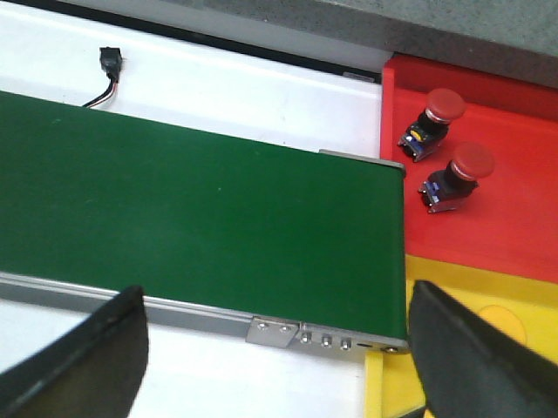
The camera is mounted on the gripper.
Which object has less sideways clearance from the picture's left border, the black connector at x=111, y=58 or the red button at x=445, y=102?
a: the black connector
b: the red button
a
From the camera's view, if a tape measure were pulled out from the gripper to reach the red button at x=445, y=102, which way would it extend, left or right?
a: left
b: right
b
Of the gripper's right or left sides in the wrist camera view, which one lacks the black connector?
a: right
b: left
a
